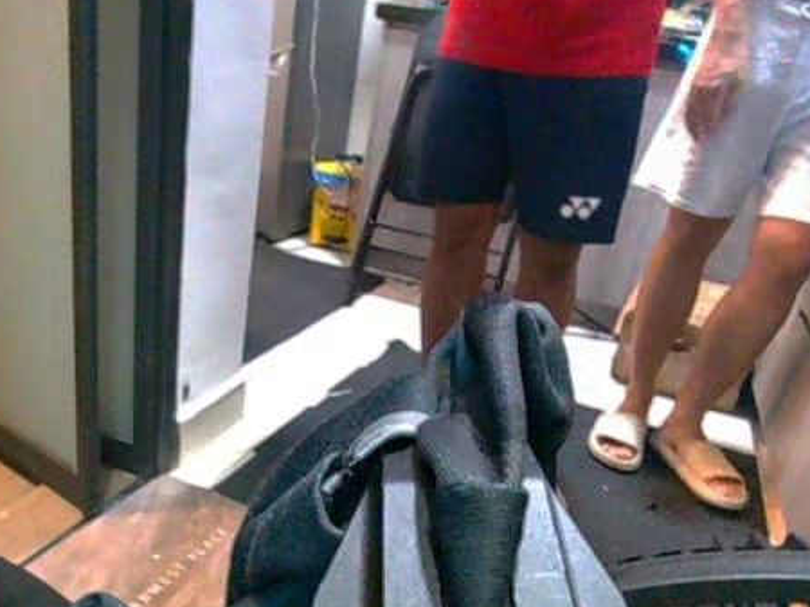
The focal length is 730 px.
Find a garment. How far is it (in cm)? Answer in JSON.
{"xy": [562, 190], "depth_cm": 107.4}
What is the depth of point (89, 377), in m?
0.983
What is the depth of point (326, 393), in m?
1.488
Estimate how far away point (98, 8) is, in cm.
84.0
